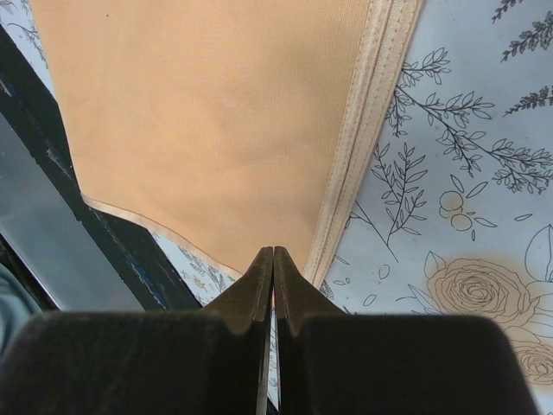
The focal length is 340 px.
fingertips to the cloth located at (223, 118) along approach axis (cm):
8.0
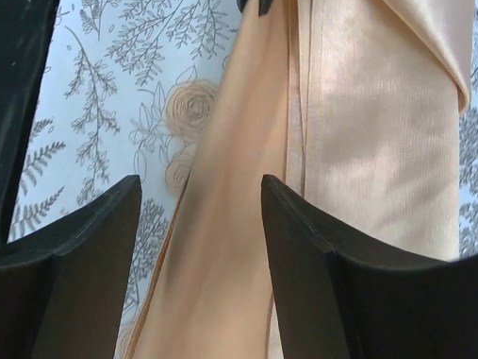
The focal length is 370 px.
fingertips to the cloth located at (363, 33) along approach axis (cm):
9.3
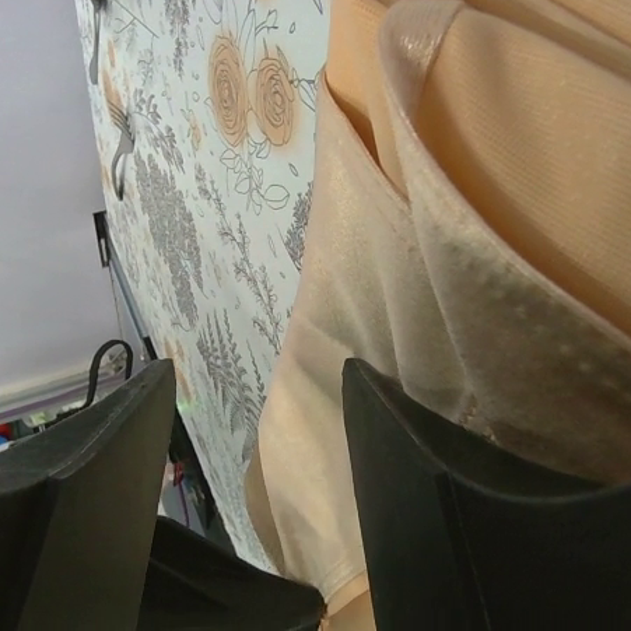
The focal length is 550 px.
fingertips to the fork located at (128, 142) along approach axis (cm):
26.2
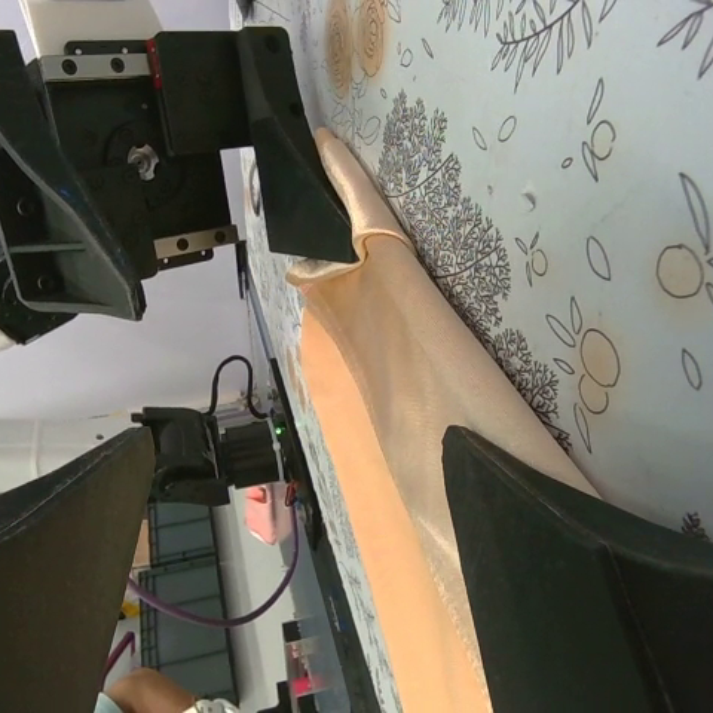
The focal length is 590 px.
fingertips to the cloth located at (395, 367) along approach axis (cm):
4.1
